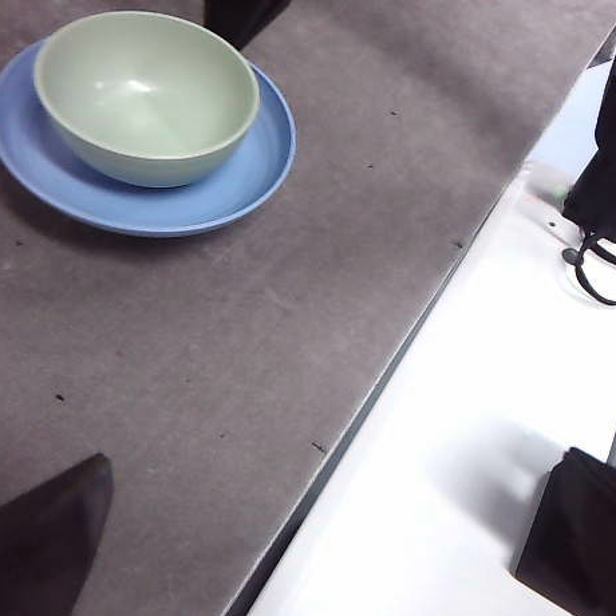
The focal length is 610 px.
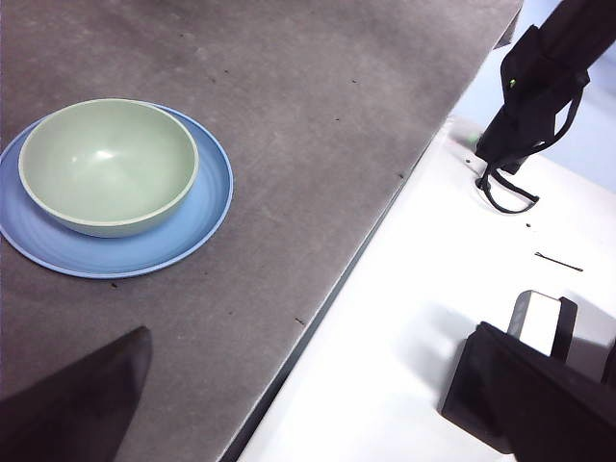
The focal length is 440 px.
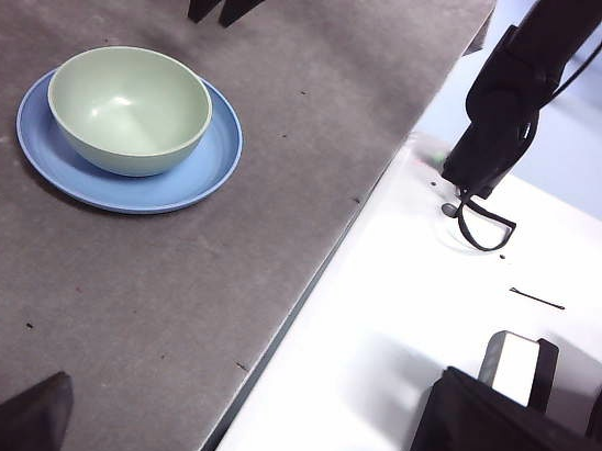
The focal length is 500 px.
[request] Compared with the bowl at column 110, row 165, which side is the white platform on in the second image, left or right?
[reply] right
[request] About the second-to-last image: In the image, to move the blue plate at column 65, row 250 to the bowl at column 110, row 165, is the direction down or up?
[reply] up
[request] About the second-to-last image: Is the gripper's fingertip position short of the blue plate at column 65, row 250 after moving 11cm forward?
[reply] yep
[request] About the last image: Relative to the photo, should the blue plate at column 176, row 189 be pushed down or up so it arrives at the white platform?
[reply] down
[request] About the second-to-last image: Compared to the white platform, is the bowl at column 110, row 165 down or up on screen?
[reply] up
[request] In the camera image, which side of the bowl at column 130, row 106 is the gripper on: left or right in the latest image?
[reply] right
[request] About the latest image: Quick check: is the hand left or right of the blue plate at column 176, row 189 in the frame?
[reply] right
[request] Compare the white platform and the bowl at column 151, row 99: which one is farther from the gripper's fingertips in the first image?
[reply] the bowl
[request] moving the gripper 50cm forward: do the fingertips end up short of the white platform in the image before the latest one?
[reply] nope
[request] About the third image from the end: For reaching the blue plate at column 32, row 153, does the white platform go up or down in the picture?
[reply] up
